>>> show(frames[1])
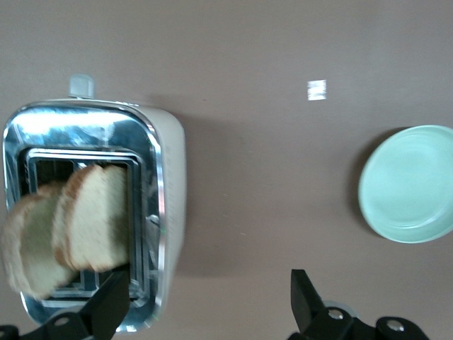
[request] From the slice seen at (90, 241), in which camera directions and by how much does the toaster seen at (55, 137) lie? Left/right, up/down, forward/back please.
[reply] Left: 34 mm, up: 95 mm, forward: 3 mm.
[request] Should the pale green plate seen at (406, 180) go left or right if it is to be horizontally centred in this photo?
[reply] Left.
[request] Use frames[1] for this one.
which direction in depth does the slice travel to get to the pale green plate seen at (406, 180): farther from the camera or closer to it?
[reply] Farther.
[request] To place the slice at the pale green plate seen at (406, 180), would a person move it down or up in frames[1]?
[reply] Up.
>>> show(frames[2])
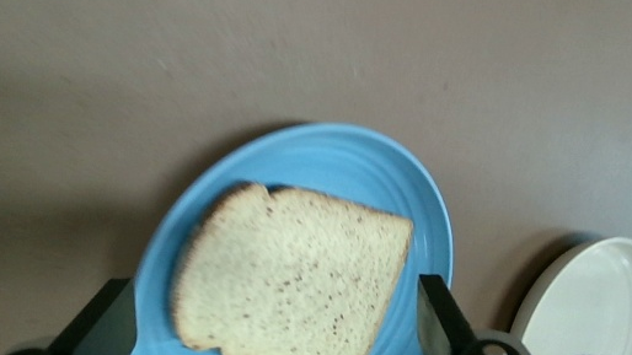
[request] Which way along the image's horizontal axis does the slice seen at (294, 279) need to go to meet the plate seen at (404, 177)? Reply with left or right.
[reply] Right.
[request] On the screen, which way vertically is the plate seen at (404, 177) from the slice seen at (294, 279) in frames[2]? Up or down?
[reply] Up.
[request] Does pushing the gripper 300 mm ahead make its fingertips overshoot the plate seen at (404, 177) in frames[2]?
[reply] Yes.
